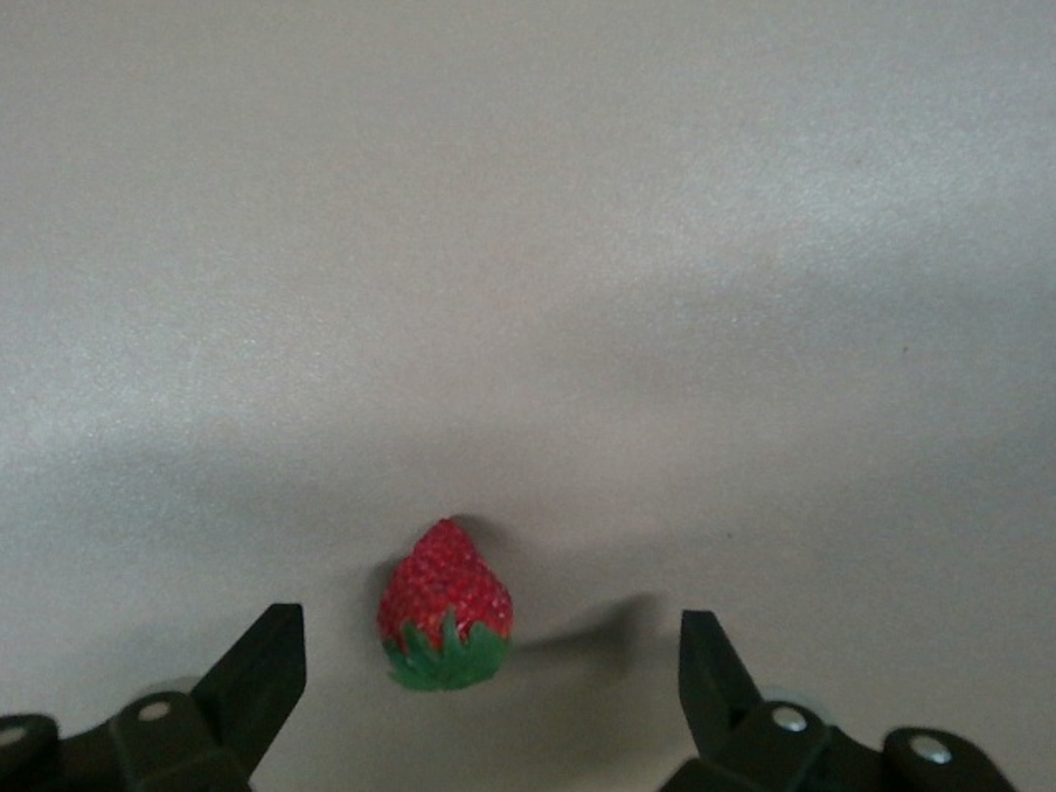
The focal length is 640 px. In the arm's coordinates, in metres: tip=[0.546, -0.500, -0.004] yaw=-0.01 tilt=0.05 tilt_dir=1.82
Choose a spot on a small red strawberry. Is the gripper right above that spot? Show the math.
Small red strawberry: at (446, 614)
Where the gripper would land: (493, 644)
Gap right in the picture ≈ -0.008 m
Gap up in the picture ≈ 0.015 m
Picture right, in the arm's axes = (cos(yaw), sin(yaw)) = (cos(-0.01), sin(-0.01)) = (1.000, -0.010)
Picture up, in the arm's axes = (-sin(yaw), cos(yaw)) = (0.010, 1.000)
Move = gap right × picture right + gap up × picture up = -0.008 × (1.000, -0.010) + 0.015 × (0.010, 1.000) = (-0.008, 0.015) m
New position = tip + move = (0.546, -0.500) + (-0.008, 0.015) = (0.538, -0.485) m
Length of the move = √((-0.008)² + 0.015²) = 0.017 m
Lined up (within 0.02 m)? 0.017 < 0.02, so yes
